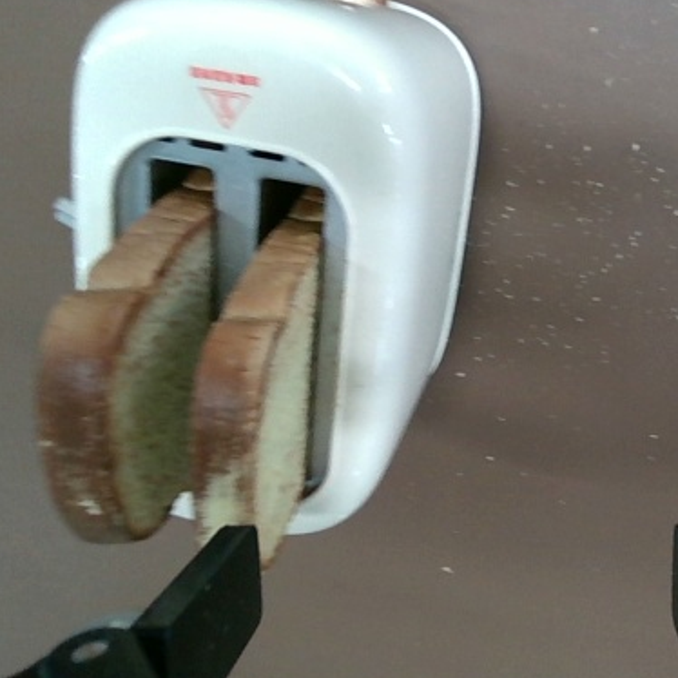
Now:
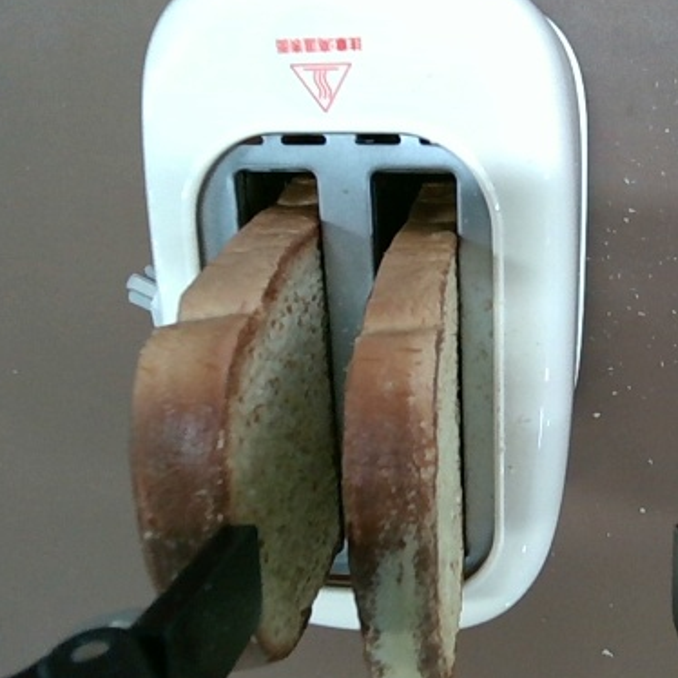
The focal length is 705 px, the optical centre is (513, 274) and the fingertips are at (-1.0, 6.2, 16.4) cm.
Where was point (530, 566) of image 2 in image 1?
[359, 494]
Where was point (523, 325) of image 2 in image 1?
[365, 314]
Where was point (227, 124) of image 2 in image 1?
[144, 124]
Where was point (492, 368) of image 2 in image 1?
[339, 344]
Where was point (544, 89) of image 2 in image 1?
[403, 137]
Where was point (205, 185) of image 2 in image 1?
[123, 168]
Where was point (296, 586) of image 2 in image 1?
[161, 488]
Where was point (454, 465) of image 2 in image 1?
[297, 412]
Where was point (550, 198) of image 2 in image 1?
[398, 222]
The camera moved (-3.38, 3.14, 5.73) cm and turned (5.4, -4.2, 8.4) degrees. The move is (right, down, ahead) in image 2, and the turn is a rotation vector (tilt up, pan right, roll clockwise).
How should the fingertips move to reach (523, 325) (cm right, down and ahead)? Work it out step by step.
Same point in image 1: (365, 314)
Lens distortion: small
Corrected for the turn = (365, 314) rotated by (-5.4, 4.2, -8.4) degrees = (429, 398)
Parallax in x = 429 − 523 = -94 px
Pixels from centre = 429 − 513 = -84 px
Depth = (focal length × move right − pixels from centre × move ahead) / parallax = (705 × (-3.38) − (-84) × 5.73) / (-94) = (-2382.9 − (-481.32)) / (-94) = -1901.58 / (-94) = 20.2 cm
Right of the camera = (x − centre x) × depth / focal length = (523 − 513) × 20.2 / 705 = 0.3 cm
Down from the camera = (y − centre y) × depth / focal length = (325 − 274) × 20.2 / 705 = 1.5 cm
From the fingertips = (right, down, depth) − fingertips = (0.3, 1.5, 20.2) − (-1.0, 6.2, 16.4) = (1.3, -4.7, 3.8) cm
Between the fingers? no
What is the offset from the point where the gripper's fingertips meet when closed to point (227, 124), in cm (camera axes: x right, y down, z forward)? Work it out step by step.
Same point in image 1: (144, 124)
Lens distortion: small
Corrected for the turn = (144, 124) rotated by (-5.4, 4.2, -8.4) degrees = (199, 245)
Parallax in y = 245 − 124 = 121 px
Pixels from centre = 245 − 274 = -29 px
Depth = (focal length × move down − pixels from centre × move ahead) / parallax = (705 × 3.14 − (-29) × 5.73) / 121 = (2213.7 − (-166.17)) / 121 = 2379.87 / 121 = 19.7 cm
Right of the camera = (x − centre x) × depth / focal length = (227 − 513) × 19.7 / 705 = -8.0 cm
Down from the camera = (y − centre y) × depth / focal length = (124 − 274) × 19.7 / 705 = -4.2 cm
From the fingertips = (right, down, depth) − fingertips = (-8.0, -4.2, 19.7) − (-1.0, 6.2, 16.4) = (-7.0, -10.4, 3.3) cm
Between the fingers? no
